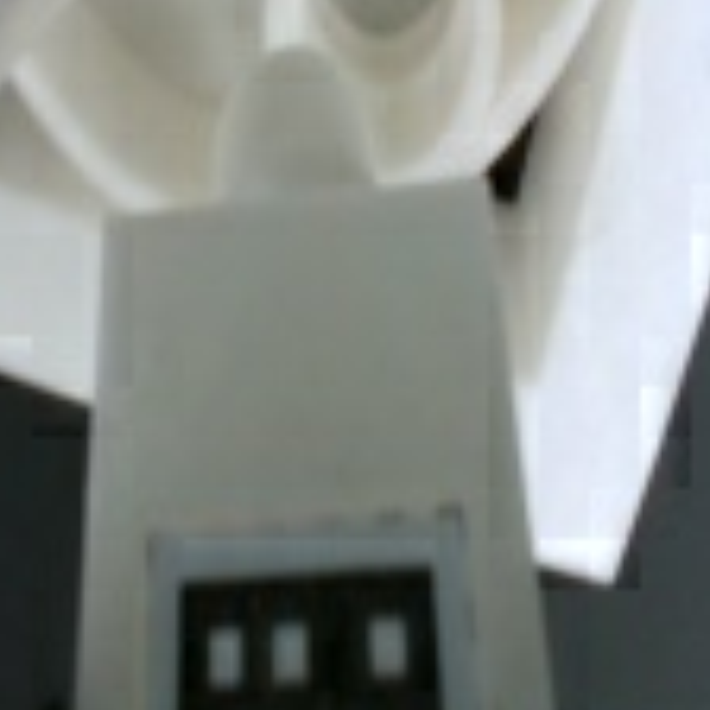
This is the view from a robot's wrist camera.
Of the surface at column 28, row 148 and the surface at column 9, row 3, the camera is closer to the surface at column 9, row 3.
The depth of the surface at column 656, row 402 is 16 cm.
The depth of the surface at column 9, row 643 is 22 cm.
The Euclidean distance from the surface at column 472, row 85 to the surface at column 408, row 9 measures 2 cm.
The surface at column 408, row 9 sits 16 cm from the camera.
